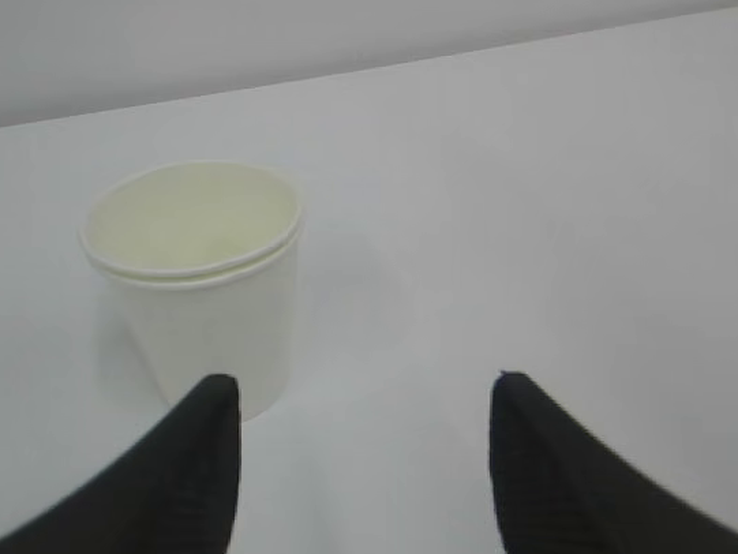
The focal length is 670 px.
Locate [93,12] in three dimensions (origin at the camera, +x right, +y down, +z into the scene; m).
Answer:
(-0.193, -0.185, 0.462)

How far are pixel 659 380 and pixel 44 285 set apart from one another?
11.24 inches

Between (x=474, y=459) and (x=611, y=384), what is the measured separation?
2.81 inches

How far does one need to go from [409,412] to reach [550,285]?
10.6cm

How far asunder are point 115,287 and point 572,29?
1.735 feet

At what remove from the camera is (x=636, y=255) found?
348mm

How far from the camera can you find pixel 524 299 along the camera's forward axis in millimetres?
322

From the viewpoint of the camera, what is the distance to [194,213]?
0.269m

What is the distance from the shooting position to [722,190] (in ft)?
1.302

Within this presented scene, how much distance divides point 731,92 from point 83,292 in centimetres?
46.5

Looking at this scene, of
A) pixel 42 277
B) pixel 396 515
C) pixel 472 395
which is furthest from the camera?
pixel 42 277

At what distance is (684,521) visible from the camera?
2.96 inches

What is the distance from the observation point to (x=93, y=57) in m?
0.483

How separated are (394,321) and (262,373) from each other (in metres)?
0.077

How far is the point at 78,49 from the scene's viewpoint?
476 mm

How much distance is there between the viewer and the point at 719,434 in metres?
0.262

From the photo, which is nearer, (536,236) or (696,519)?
(696,519)

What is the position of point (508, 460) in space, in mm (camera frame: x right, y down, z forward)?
(22, 29, 108)

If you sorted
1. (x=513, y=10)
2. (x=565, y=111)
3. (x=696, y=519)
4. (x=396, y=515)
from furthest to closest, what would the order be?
(x=513, y=10)
(x=565, y=111)
(x=396, y=515)
(x=696, y=519)

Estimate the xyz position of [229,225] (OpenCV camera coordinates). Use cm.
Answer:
(-5.7, -2.1, 27.3)

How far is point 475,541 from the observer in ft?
0.747

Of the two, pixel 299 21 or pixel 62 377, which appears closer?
pixel 62 377
